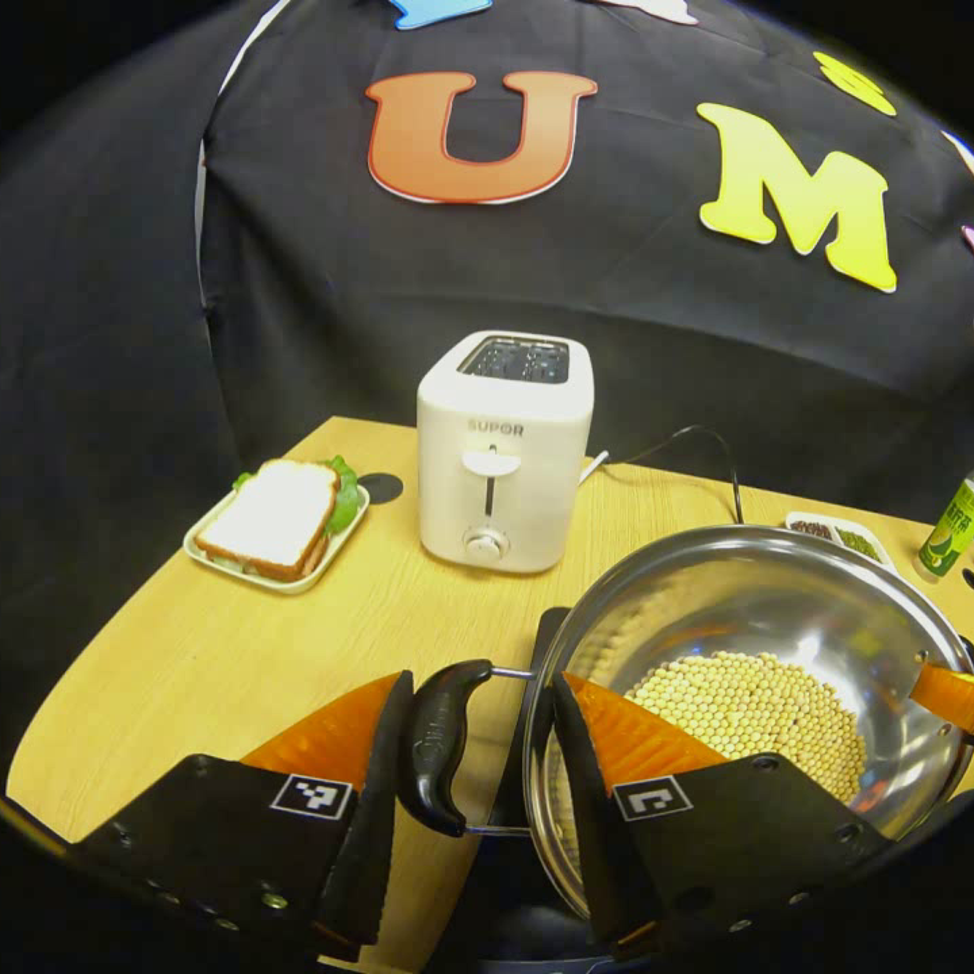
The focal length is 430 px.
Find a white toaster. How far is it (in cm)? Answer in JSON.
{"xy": [507, 390], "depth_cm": 26.3}
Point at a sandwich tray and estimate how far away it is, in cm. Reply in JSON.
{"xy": [225, 566], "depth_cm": 27.6}
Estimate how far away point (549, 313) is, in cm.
50.0
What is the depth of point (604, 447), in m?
0.580
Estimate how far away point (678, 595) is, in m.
0.212
